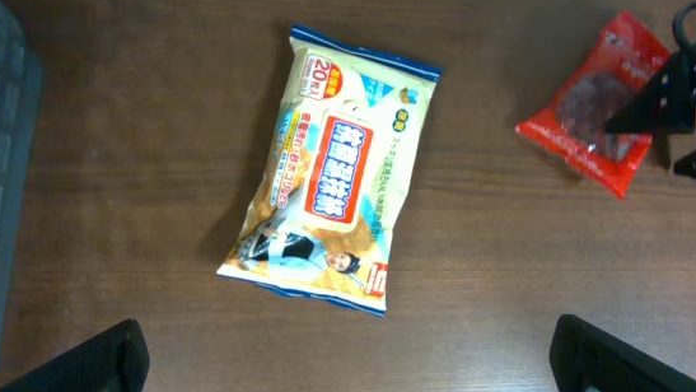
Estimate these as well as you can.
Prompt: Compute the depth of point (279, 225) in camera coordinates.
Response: 32.1 cm

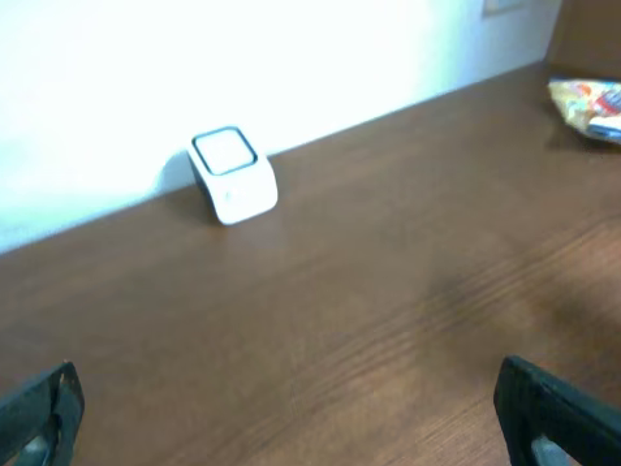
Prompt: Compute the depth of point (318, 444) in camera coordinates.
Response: 33.9 cm

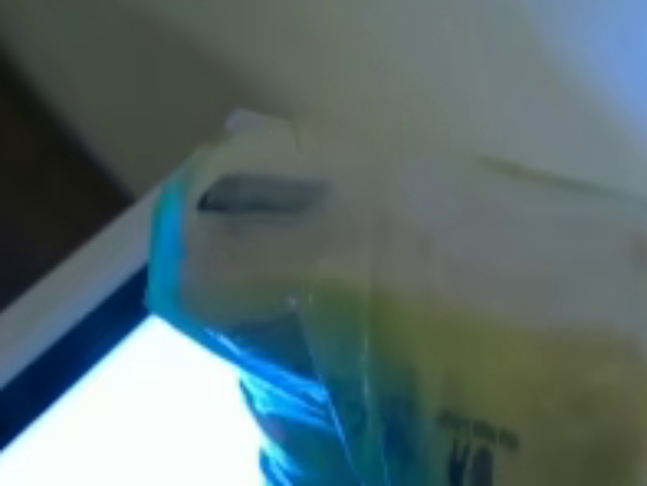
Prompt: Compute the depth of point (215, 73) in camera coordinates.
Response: 23.9 cm

